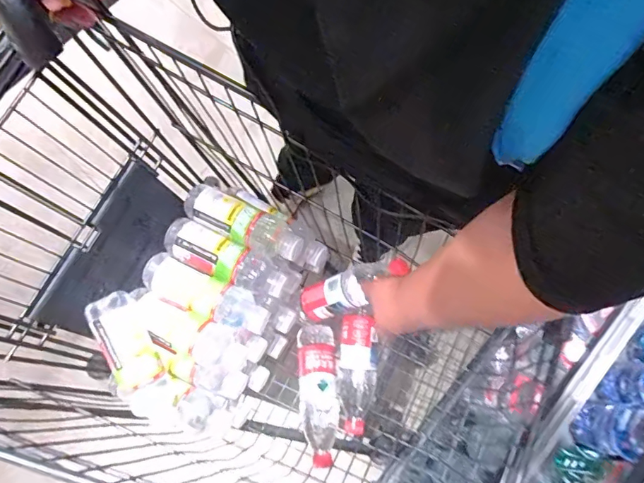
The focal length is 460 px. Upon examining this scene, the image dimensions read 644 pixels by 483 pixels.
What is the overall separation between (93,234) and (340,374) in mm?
449

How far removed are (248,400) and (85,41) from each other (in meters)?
0.597

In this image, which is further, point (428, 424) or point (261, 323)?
point (428, 424)

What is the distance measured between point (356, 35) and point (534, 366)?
771mm

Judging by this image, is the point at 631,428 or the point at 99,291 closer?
the point at 631,428

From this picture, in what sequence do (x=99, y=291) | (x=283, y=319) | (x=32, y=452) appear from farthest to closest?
(x=283, y=319)
(x=99, y=291)
(x=32, y=452)

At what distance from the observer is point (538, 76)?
204 millimetres

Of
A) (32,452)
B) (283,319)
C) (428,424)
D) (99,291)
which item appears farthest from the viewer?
(428,424)

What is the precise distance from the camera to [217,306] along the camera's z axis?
715mm

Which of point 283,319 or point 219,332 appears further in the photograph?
point 283,319

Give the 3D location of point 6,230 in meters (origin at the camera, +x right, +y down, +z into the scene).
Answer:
(-0.384, -0.013, 0.566)

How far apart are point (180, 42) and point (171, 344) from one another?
1250 millimetres

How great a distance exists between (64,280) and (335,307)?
0.401 m

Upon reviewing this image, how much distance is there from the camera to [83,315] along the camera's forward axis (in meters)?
0.685

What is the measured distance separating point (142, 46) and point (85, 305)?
373mm

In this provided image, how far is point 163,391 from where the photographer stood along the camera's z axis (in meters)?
0.723

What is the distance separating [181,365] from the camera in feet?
2.420

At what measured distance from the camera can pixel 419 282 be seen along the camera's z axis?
1.667 feet

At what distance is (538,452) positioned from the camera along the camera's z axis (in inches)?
27.49

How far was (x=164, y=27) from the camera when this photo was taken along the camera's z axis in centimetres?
155.7

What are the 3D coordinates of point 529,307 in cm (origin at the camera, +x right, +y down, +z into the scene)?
(16.2, 5.2, 36.4)

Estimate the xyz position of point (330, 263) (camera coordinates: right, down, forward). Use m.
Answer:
(0.017, 0.042, 0.897)

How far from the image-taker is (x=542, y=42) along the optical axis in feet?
0.618
